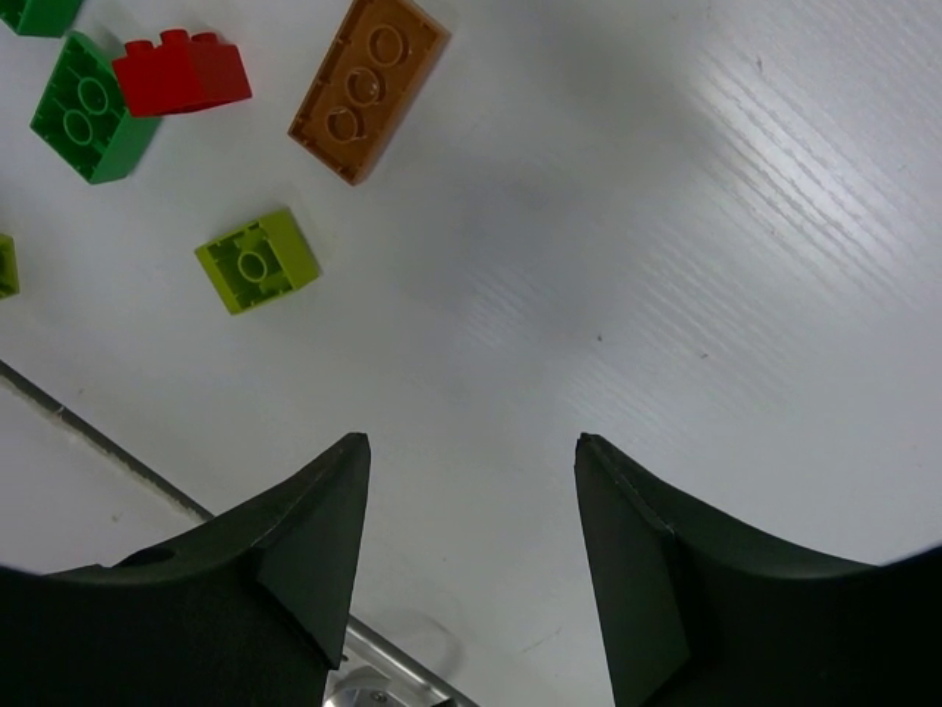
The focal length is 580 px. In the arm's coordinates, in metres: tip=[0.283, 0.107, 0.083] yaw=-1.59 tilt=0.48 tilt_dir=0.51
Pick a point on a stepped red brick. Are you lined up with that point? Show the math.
Stepped red brick: at (187, 74)
Spot straight below the gripper: (535, 310)
Gap right in the image ≈ -0.120 m
Gap up in the image ≈ 0.088 m
Image right, in the arm's axes = (cos(yaw), sin(yaw)) = (cos(-1.59), sin(-1.59)) = (-0.019, -1.000)
Image up, in the arm's axes = (-sin(yaw), cos(yaw)) = (1.000, -0.019)
Move = gap right * image right + gap up * image up = -0.120 * (-0.019, -1.000) + 0.088 * (1.000, -0.019) = (0.090, 0.118) m
Target = tip + move = (0.283, 0.107) + (0.090, 0.118) = (0.373, 0.225) m
Length of the move = sqrt(0.090^2 + 0.118^2) = 0.148 m
Lined up (within 0.02 m)? 0.148 >= 0.02, so no
